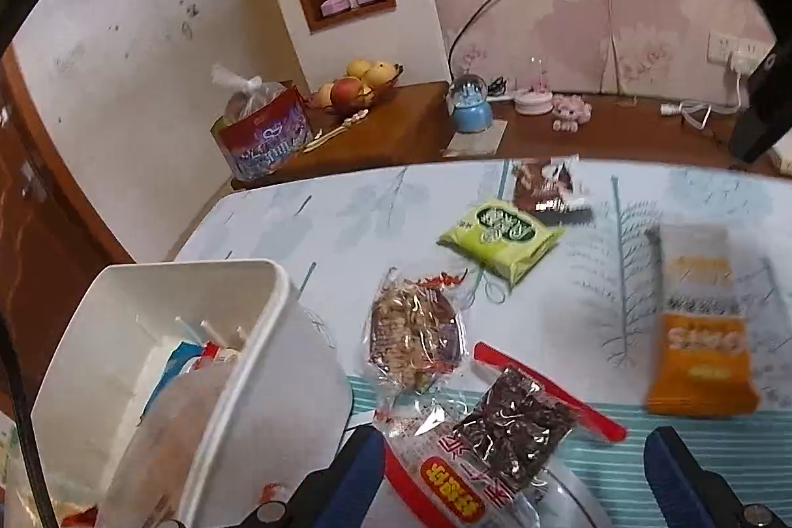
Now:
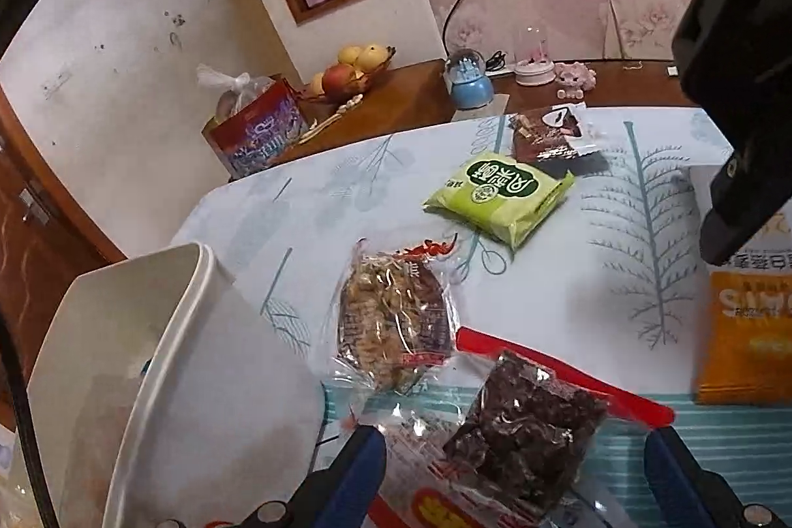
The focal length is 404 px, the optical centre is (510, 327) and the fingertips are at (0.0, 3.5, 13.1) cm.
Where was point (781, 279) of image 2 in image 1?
[720, 321]
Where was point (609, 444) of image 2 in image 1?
[574, 439]
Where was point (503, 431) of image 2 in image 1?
[499, 423]
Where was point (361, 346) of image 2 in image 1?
[391, 354]
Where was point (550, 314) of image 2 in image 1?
[537, 338]
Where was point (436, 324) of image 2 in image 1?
[450, 340]
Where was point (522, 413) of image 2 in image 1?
[515, 412]
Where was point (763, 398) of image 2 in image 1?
[698, 412]
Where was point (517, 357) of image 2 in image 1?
[518, 371]
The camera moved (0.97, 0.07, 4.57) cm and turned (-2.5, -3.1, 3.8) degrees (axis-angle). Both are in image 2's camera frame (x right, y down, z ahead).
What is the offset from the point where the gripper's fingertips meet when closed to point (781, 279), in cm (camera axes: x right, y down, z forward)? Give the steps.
Match in image 1: (720, 321)
Lens distortion: too large to triangulate
Estimated depth ≈ 12.6 cm
Right of the camera ≈ 10.2 cm
Down from the camera ≈ -1.8 cm
Offset = (right, down, depth) - fingertips = (10.2, -1.8, 12.6) - (0.0, 3.5, 13.1) = (10.2, -5.3, -0.5) cm
Between the fingers? no
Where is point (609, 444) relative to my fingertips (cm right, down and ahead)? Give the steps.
Match in image 1: (574, 439)
Lens distortion: small
With the camera's turn undone = (574, 439) rotated by (2.5, 3.1, -3.8) degrees = (603, 416)
Shift in y = 416 - 444 = -28 px
Pixels from centre = 416 - 327 = 89 px
Depth = (focal length · move down - pixels from centre · move ahead) / shift = (404 · 0.07 - 89 · 4.57) / (-28) = (28.28 - 406.73) / (-28) = -378.45 / (-28) = 13.5 cm
Right of the camera ≈ 3.5 cm
Down from the camera ≈ 4.1 cm
Offset = (right, down, depth) - fingertips = (3.5, 4.1, 13.5) - (0.0, 3.5, 13.1) = (3.5, 0.6, 0.4) cm
Between the fingers? maybe
